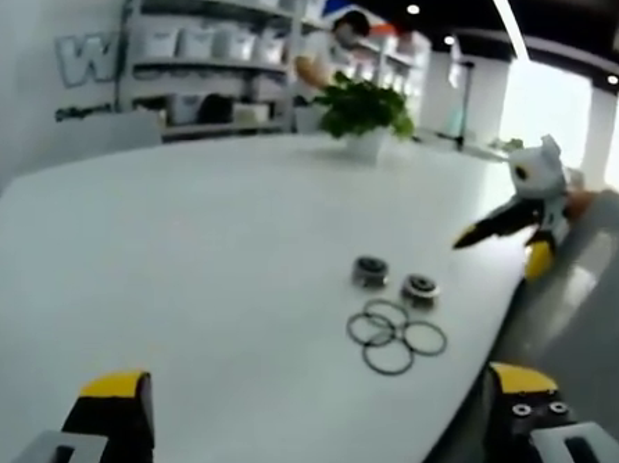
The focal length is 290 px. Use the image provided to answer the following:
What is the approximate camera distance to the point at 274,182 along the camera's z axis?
0.643 meters

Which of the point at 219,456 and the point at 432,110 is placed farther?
the point at 432,110

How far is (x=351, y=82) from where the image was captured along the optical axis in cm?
91.9

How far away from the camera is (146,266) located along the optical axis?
304 millimetres

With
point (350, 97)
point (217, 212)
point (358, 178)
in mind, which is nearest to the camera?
point (217, 212)

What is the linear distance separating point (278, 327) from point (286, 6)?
2926 millimetres

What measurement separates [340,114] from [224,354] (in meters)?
0.865

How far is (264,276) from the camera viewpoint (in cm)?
31.5

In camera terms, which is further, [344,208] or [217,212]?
[344,208]

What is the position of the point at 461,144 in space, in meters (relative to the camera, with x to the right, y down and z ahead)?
(1.144, -0.659, 1.957)

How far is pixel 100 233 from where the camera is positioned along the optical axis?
364 millimetres

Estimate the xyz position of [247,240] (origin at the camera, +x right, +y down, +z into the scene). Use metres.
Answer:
(-0.082, 0.012, 0.387)

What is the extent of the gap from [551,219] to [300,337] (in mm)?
326

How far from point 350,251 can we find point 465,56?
5506 millimetres

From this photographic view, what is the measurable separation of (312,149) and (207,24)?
2.097 m

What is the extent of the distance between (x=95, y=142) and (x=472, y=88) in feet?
17.425

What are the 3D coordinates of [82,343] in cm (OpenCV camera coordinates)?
(-19.7, 9.5, 18.6)

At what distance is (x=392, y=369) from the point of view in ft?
0.692

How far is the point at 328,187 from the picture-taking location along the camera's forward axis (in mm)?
646

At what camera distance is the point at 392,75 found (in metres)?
3.642

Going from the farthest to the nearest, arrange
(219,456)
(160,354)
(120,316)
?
(120,316), (160,354), (219,456)

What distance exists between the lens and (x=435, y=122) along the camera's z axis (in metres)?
4.504

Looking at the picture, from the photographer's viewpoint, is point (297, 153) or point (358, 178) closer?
point (358, 178)
